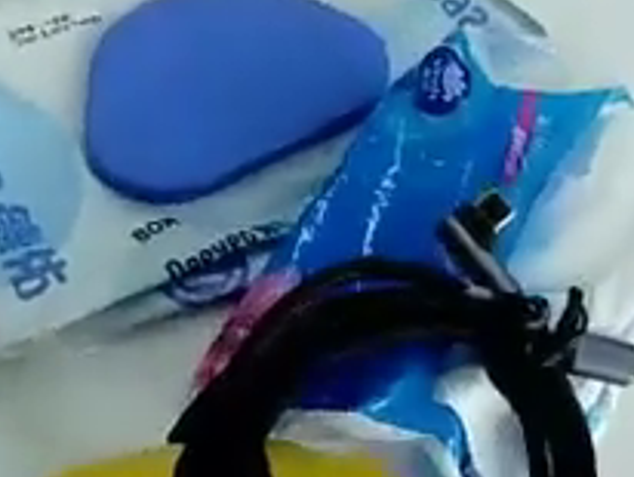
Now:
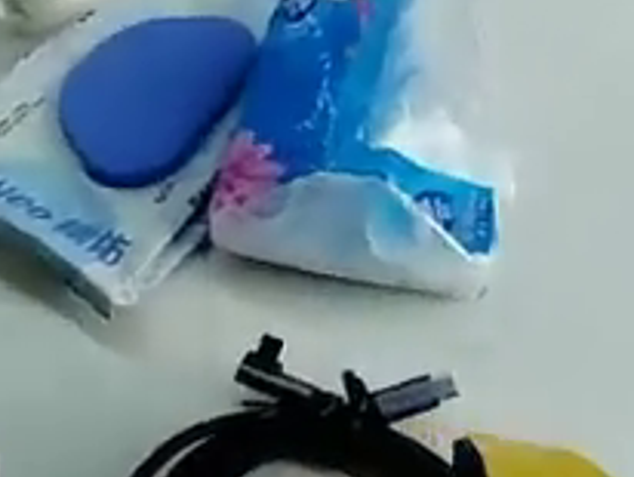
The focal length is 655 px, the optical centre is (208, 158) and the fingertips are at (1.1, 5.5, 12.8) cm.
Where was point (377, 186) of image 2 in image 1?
[423, 449]
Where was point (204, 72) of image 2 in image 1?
[301, 87]
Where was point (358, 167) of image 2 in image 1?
[407, 418]
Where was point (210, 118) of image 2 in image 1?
[277, 150]
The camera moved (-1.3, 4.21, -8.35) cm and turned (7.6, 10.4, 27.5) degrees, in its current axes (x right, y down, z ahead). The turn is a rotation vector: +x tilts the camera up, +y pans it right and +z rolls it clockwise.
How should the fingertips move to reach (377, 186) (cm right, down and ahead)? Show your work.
Same point in image 1: (423, 449)
Lens distortion: large, but it mostly cancels out here
With the camera's turn undone = (423, 449) rotated by (-7.6, -10.4, -27.5) degrees = (438, 427)
Parallax in y = 427 - 186 = 241 px
Pixels from centre = 427 - 158 = 269 px
Depth = (focal length · move down - pixels from centre · move ahead) / parallax = (655 · 4.21 - 269 · (-8.35)) / 241 = (2757.55 - (-2246.15)) / 241 = 5003.7 / 241 = 20.8 cm
Right of the camera = (x - centre x) · depth / focal length = (377 - 208) · 20.8 / 655 = 5.4 cm
Down from the camera = (y - centre y) · depth / focal length = (186 - 158) · 20.8 / 655 = 0.9 cm
From the fingertips = (right, down, depth) - fingertips = (5.4, 0.9, 20.8) - (1.1, 5.5, 12.8) = (4.3, -4.6, 8.0) cm
Between the fingers? no
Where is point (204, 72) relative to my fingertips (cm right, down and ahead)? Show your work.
Same point in image 1: (301, 87)
Lens distortion: small
With the camera's turn undone = (301, 87) rotated by (-7.6, -10.4, -27.5) degrees = (163, 165)
Parallax in y = 165 - 72 = 93 px
Pixels from centre = 165 - 158 = 7 px
Depth = (focal length · move down - pixels from centre · move ahead) / parallax = (655 · 4.21 - 7 · (-8.35)) / 93 = (2757.55 - (-58.45)) / 93 = 2816 / 93 = 30.3 cm
Right of the camera = (x - centre x) · depth / focal length = (204 - 208) · 30.3 / 655 = -0.2 cm
Down from the camera = (y - centre y) · depth / focal length = (72 - 158) · 30.3 / 655 = -4.0 cm
From the fingertips = (right, down, depth) - fingertips = (-0.2, -4.0, 30.3) - (1.1, 5.5, 12.8) = (-1.3, -9.5, 17.5) cm
Between the fingers? no
